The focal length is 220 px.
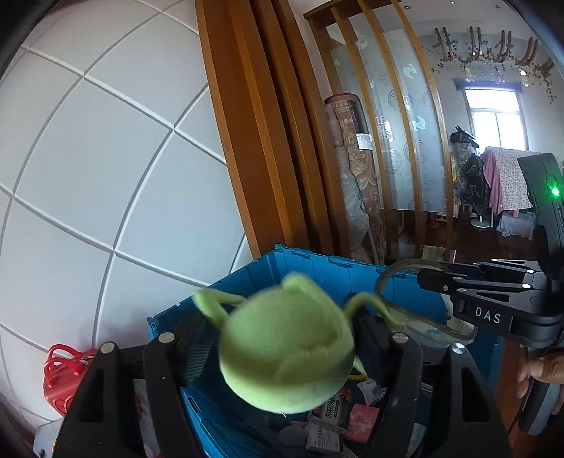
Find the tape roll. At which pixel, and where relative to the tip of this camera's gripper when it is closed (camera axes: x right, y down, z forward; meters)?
(398, 289), offset (0.223, 0.061, 0.228)

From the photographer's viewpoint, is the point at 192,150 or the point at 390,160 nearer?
the point at 192,150

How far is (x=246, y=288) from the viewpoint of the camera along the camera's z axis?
0.554 m

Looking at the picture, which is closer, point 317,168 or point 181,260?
point 181,260

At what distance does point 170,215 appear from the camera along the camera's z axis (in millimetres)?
615

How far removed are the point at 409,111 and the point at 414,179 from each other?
419mm

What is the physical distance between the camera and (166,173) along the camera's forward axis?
58.8 cm

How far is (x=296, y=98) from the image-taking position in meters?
0.710

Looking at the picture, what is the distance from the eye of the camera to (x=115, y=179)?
1.570 ft

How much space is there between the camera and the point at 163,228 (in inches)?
23.74

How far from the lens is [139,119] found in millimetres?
489

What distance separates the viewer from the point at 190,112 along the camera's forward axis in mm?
601

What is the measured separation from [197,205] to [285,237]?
0.333 metres

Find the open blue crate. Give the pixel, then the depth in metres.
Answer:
(317, 264), 0.503 metres

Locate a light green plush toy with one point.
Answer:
[287,349]

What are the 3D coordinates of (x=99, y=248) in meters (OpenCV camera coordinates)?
(-0.525, 0.029, 0.465)

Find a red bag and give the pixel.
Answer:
(60, 373)

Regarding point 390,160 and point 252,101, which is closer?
point 252,101

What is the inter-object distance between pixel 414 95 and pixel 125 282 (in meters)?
1.597

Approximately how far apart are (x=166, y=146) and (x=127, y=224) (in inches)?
10.66

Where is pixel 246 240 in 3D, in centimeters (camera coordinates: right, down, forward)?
(-13.1, 0.7, 82.4)
